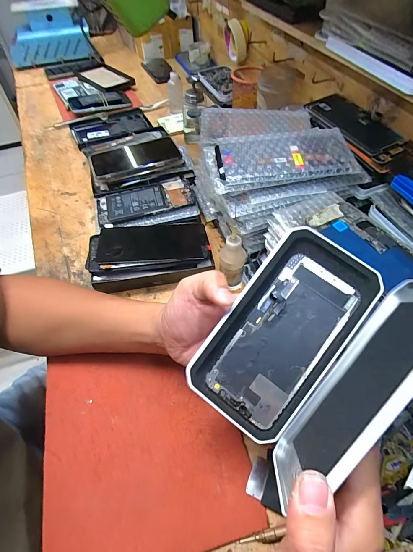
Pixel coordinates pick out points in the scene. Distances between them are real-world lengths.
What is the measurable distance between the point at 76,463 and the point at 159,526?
0.102m

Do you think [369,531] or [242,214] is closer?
[369,531]

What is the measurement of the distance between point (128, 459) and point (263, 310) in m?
0.211

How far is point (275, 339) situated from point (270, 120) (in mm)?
369

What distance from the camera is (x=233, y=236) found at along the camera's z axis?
0.374m

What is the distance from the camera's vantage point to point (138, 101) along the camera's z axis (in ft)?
2.510

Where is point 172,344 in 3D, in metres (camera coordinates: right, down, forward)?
(-0.034, 0.070, 0.306)

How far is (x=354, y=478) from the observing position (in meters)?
0.187

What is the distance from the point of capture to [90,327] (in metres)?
0.335

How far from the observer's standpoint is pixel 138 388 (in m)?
0.350

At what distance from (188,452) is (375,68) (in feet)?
1.682

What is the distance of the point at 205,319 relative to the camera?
0.951 ft

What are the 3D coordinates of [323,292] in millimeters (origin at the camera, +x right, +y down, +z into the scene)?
(103, 14, 263)

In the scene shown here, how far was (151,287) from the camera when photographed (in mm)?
441

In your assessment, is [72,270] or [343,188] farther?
[72,270]

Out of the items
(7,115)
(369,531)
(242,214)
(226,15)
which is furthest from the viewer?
(7,115)

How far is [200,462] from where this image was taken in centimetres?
30.5

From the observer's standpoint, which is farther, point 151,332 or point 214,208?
point 214,208

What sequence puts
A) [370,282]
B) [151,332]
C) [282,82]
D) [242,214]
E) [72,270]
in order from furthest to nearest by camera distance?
[282,82], [72,270], [242,214], [151,332], [370,282]

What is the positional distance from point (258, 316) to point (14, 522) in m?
0.337

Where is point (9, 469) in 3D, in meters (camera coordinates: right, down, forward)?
(-0.228, 0.224, 0.344)

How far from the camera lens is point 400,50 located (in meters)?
0.336

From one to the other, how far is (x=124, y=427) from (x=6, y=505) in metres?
0.147
